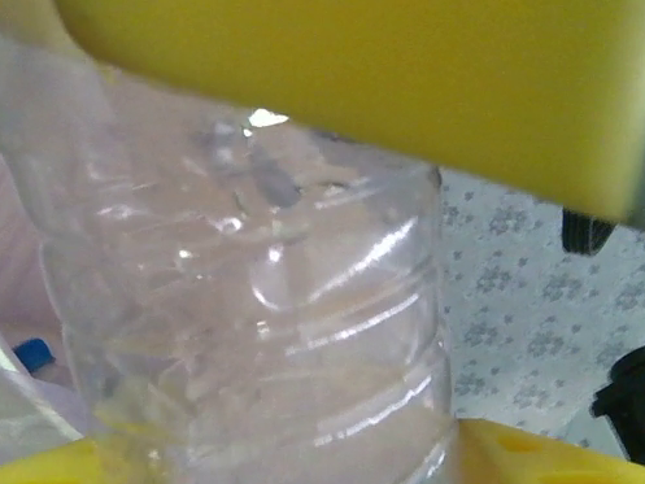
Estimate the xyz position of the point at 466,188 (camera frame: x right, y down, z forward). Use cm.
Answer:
(19.2, -7.1, 69.3)

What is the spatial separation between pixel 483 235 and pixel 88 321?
2.205 feet

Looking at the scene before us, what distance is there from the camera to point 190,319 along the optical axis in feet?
0.223

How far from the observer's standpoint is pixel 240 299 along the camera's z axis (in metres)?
0.070

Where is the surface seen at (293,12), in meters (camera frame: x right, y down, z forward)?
(-0.002, -0.014, 0.031)

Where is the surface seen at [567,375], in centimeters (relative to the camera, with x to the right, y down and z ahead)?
(31.8, 17.4, 66.6)

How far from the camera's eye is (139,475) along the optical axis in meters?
0.065

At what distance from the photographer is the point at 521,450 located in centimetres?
7.7

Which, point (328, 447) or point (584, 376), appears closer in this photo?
point (328, 447)

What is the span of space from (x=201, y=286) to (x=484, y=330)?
70.8cm

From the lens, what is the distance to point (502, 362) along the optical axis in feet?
2.355

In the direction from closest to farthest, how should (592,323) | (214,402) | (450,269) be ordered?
(214,402) → (592,323) → (450,269)

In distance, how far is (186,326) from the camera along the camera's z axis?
6.7 cm

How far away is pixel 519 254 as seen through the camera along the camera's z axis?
671 mm

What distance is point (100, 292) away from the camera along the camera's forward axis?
72 millimetres

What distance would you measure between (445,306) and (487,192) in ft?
0.581

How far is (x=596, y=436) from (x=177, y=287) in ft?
2.397

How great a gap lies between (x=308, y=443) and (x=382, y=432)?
12 mm

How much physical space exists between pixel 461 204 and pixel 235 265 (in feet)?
2.174

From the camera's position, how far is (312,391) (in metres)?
0.070

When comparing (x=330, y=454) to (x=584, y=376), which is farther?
(x=584, y=376)

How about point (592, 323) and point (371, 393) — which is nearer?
point (371, 393)

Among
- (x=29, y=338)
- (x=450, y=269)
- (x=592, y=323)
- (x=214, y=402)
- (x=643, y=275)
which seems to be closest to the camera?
(x=214, y=402)
